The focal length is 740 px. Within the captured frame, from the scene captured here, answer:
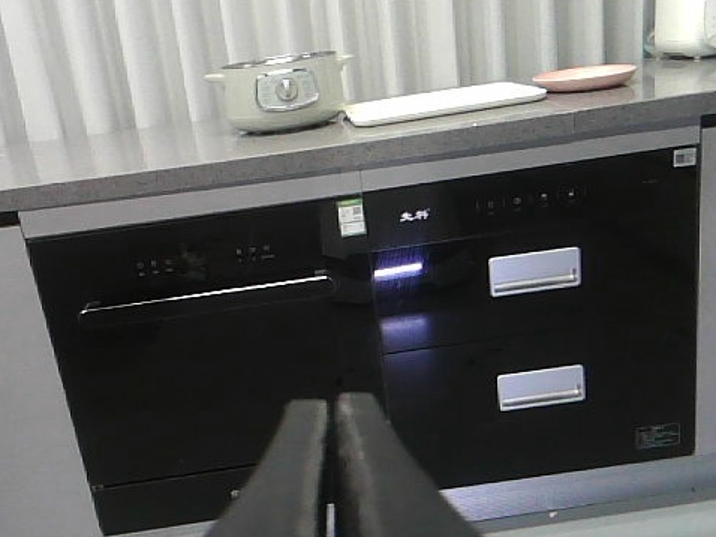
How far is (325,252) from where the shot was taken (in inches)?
51.35

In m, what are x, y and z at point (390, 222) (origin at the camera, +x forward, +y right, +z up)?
(1.298, 0.056, 0.079)

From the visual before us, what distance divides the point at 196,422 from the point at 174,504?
186 mm

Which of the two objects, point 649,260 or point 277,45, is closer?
point 649,260

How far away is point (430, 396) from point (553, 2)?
1017 millimetres

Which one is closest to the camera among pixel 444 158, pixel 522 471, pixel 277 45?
pixel 444 158

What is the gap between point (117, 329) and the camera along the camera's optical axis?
1301 mm

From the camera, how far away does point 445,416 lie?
1435 millimetres

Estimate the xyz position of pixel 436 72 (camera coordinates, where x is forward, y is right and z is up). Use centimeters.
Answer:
(183.9, 19.2, 48.0)

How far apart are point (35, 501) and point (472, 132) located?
1.052 metres

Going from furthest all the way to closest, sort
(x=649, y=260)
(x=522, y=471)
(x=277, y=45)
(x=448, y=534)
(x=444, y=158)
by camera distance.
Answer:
(x=277, y=45), (x=522, y=471), (x=649, y=260), (x=444, y=158), (x=448, y=534)

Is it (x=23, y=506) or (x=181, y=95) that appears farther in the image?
(x=181, y=95)

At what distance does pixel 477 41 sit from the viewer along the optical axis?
72.59 inches

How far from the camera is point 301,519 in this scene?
3.19 inches

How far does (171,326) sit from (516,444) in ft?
2.289

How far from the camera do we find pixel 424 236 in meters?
1.311

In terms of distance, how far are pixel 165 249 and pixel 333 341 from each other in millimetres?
342

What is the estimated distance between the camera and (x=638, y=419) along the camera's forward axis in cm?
147.2

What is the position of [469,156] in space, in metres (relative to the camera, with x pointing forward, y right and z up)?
(1.267, 0.188, 0.188)

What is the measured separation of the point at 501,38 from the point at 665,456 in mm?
1006

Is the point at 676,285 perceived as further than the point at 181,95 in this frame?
No

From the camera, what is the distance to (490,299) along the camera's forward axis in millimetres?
1362

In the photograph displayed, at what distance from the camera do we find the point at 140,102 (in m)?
1.810
